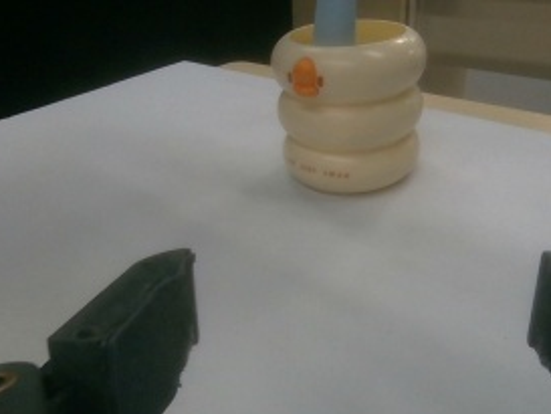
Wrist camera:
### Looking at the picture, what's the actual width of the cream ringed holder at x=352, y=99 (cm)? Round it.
Somewhere near 10 centimeters.

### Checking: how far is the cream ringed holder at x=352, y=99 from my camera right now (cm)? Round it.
27 centimeters.

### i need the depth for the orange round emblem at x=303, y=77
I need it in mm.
I'd say 265 millimeters.

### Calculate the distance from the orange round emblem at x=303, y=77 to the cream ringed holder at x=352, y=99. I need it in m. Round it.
They're about 0.03 meters apart.

